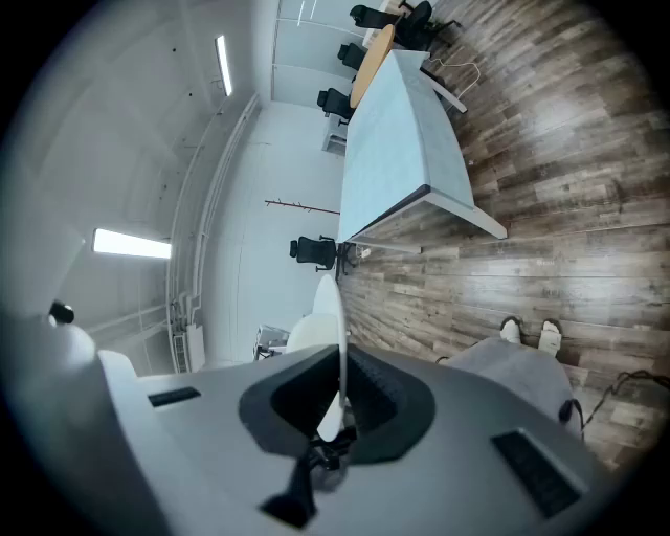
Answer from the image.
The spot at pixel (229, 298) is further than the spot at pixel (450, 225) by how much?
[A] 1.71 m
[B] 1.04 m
[A]
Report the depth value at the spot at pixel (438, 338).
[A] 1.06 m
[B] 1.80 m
[A]
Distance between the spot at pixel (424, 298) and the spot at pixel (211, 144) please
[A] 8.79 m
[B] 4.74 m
[B]
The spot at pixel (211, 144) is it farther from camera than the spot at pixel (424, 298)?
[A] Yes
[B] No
[A]
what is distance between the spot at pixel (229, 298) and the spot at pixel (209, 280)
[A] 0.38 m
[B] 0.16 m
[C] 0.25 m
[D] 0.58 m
[D]
